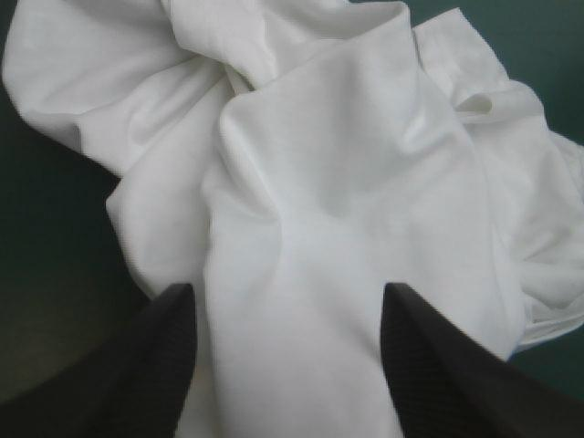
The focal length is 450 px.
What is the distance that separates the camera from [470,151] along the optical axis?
0.240 m

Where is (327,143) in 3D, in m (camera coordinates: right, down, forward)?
(0.019, -0.026, 0.218)

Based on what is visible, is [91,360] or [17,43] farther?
[17,43]

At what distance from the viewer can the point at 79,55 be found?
22.7 centimetres

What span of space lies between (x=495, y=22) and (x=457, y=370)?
0.242 metres

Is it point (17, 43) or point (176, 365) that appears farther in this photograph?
point (17, 43)

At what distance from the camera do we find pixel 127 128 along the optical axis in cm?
20.7

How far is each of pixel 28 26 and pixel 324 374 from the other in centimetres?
22.1

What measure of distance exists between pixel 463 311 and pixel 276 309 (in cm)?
9.4

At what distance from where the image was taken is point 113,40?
0.230 meters

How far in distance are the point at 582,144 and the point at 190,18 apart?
223mm

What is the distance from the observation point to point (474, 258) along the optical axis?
24.2 centimetres

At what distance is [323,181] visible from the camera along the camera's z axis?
0.223m

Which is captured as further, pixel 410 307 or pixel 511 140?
pixel 511 140

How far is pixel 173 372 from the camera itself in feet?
0.328

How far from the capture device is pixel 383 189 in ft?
0.758

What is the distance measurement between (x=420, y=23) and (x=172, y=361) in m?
0.229

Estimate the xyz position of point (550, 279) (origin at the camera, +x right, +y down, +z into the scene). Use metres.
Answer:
(0.141, 0.045, 0.245)

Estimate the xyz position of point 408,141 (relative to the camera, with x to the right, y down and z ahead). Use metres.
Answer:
(0.060, -0.027, 0.225)

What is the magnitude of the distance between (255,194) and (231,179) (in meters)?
0.014

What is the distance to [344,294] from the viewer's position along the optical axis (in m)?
0.223
